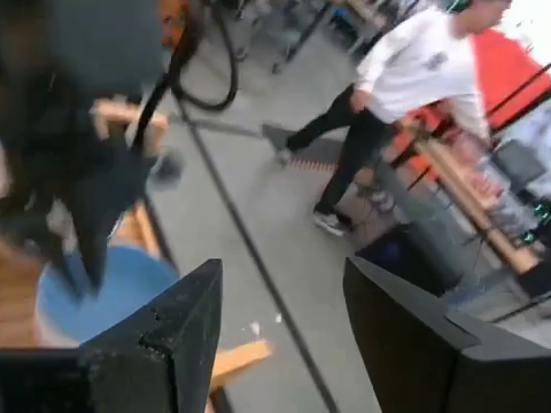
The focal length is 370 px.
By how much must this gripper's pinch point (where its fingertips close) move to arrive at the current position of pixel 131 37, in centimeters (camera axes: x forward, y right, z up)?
(6.6, -7.2, 10.2)

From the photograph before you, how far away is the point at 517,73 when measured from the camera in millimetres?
4113

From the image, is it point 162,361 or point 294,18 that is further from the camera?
point 294,18

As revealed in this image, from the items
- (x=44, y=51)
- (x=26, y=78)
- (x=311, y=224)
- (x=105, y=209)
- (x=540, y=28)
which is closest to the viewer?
(x=44, y=51)

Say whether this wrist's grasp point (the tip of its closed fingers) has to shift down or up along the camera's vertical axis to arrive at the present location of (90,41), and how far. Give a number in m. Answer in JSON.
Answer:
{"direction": "up", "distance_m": 0.094}

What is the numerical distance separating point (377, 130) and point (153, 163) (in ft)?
6.927

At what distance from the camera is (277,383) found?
1620mm

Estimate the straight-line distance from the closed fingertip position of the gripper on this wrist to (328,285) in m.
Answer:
2.258

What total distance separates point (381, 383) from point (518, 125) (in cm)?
504.4

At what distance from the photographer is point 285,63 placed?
4.108 metres

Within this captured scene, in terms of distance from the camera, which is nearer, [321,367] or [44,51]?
[44,51]

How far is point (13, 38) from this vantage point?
0.172 meters

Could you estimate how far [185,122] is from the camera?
7.975 ft

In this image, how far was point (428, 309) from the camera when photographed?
0.074 metres

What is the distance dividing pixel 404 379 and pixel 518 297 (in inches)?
122.51

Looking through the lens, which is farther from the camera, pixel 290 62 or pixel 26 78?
pixel 290 62

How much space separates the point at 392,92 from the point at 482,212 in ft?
3.004

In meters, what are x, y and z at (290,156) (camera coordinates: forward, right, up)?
(2.979, 0.115, 0.397)

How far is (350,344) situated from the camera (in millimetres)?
2079

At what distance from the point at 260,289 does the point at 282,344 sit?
0.293 metres

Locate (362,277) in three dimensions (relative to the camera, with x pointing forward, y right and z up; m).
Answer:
(0.094, 0.021, -0.018)

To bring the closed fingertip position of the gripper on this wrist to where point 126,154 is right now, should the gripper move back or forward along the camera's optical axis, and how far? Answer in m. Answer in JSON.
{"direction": "forward", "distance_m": 0.126}

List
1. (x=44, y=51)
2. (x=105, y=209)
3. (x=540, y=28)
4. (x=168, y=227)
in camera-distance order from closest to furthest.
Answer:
(x=44, y=51) < (x=105, y=209) < (x=168, y=227) < (x=540, y=28)

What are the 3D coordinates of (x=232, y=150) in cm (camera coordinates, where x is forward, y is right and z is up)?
(256.7, -30.5, 38.6)

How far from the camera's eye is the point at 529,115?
4.213 metres

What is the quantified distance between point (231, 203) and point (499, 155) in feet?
9.220

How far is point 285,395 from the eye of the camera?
160.8cm
